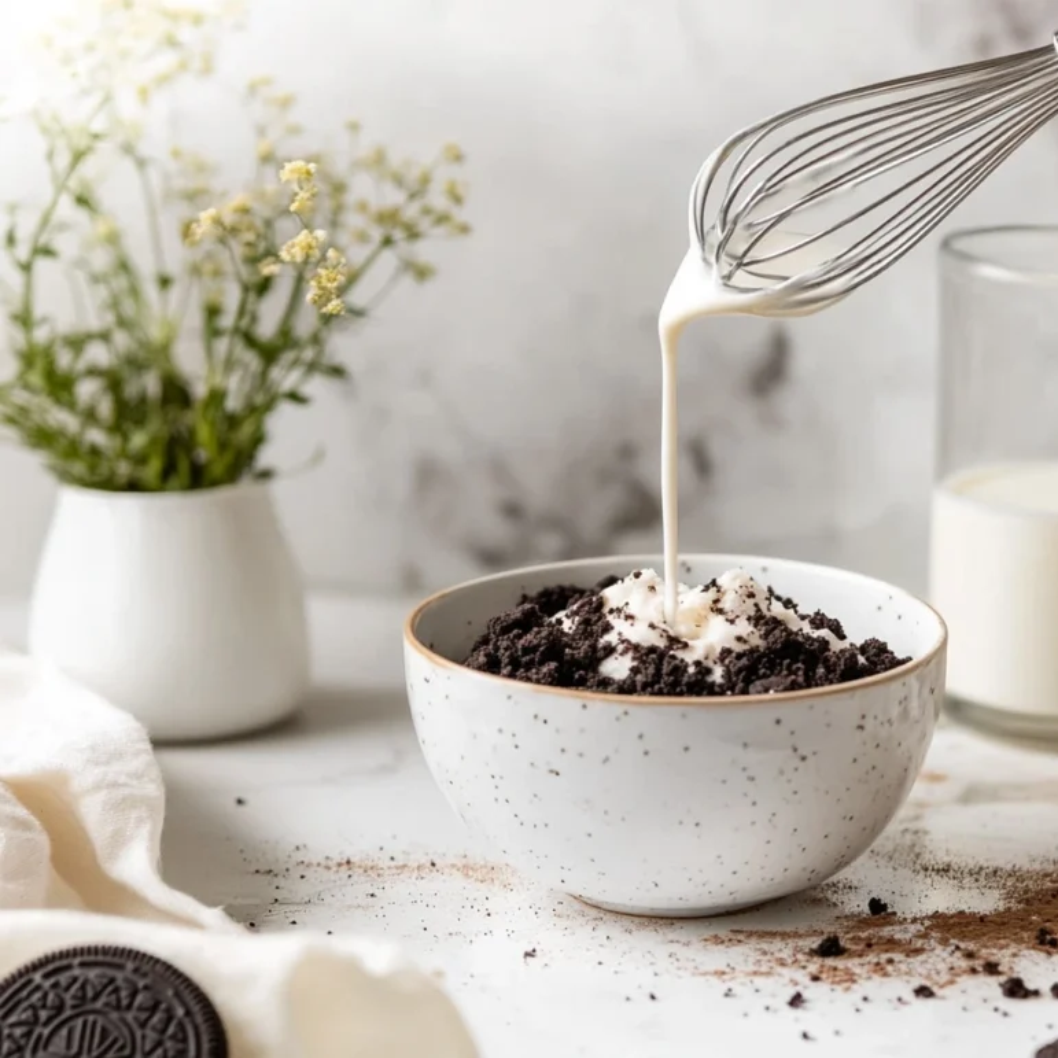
<question>From end to end, how long is the dark chocolate crumb pile @ (662,667)?
1: 0.15 m
2: 0.10 m</question>
<answer>2</answer>
<question>How wide do my fingers need to spread to hold the white ceramic vase @ (176,607)?
1: 0.12 m
2: 0.08 m</question>
<answer>2</answer>
<question>I'd like the real length of the white speckled bowl @ (675,754), please.
1: 0.16 m
2: 0.11 m</question>
<answer>2</answer>
<question>Which one is less deep in the scene, the white ceramic vase @ (176,607) or the white speckled bowl @ (675,754)?
1: the white speckled bowl
2: the white ceramic vase</question>
<answer>1</answer>
